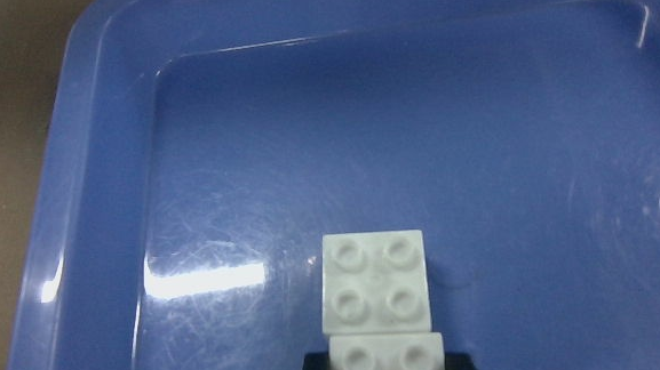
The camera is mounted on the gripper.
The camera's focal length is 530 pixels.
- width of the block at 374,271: 3 centimetres
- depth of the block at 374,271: 16 centimetres
